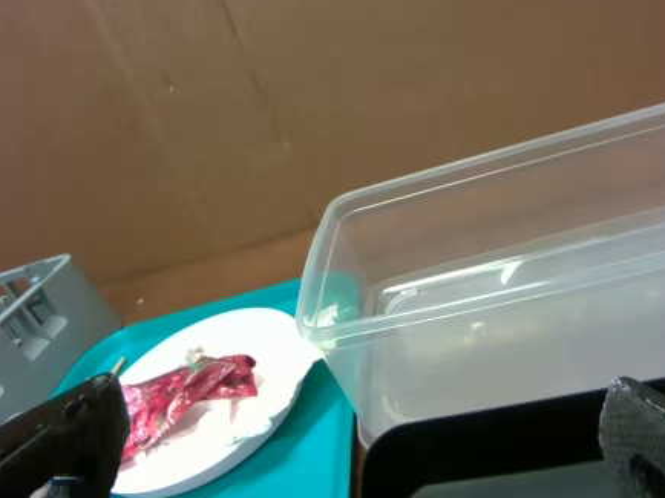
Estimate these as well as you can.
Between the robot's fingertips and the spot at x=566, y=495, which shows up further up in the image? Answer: the robot's fingertips
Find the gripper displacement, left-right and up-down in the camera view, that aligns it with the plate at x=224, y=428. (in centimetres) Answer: left: 10.0cm and down: 21.4cm
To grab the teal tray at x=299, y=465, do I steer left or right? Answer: left
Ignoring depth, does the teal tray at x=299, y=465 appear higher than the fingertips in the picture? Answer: no
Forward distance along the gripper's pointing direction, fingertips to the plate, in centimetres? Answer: roughly 19.0cm
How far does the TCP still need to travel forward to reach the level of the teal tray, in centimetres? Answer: roughly 15.4cm
